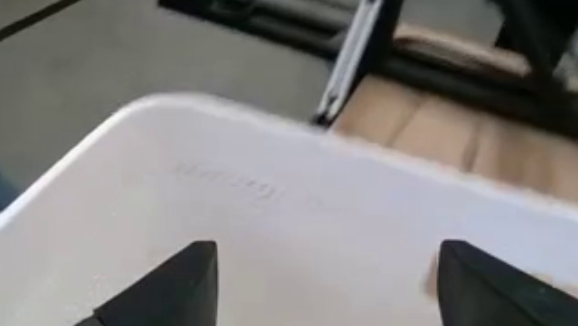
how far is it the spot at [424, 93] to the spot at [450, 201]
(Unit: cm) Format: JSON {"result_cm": 51.2}
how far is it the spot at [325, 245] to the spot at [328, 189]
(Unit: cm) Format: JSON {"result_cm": 2.3}
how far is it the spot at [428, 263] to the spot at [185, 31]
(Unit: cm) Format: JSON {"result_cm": 251.5}
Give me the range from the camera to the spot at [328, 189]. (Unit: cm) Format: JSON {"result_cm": 19.4}
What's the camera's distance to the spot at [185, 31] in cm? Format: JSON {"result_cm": 258.3}
